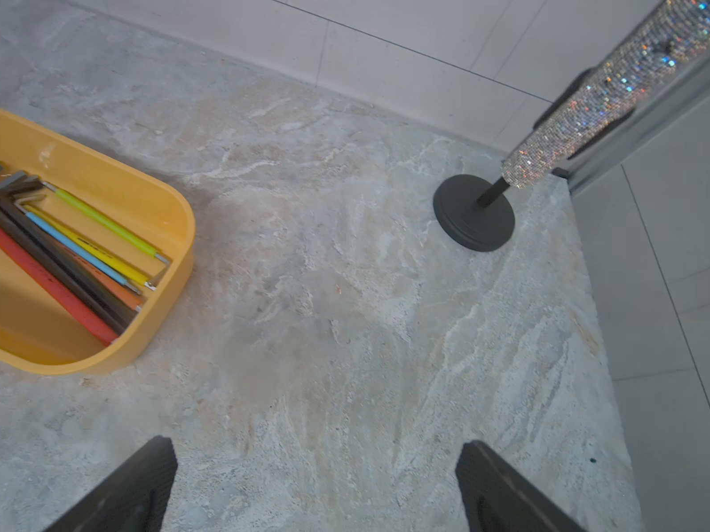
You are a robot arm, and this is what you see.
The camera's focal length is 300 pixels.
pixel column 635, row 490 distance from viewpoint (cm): 34.0
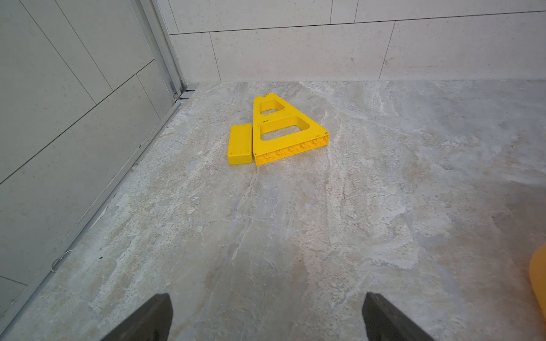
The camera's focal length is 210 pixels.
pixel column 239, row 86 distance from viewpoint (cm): 39.6
